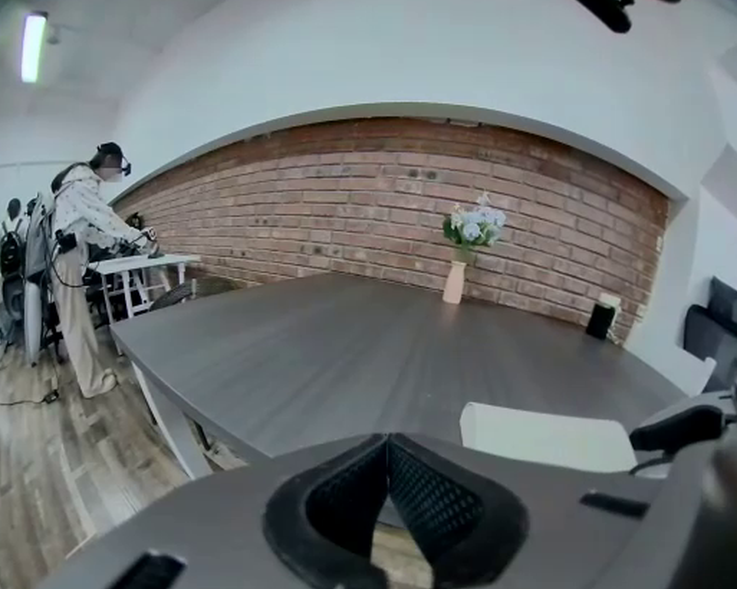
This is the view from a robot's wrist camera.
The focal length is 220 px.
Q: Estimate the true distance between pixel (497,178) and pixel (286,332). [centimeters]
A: Approx. 87.1 centimeters
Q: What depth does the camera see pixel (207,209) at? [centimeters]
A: Approx. 124.5 centimeters
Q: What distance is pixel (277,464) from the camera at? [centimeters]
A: Approx. 6.8 centimeters
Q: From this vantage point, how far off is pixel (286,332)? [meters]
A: Approx. 0.328 meters
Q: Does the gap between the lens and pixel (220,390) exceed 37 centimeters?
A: Nope
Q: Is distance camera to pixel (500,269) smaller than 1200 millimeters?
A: Yep
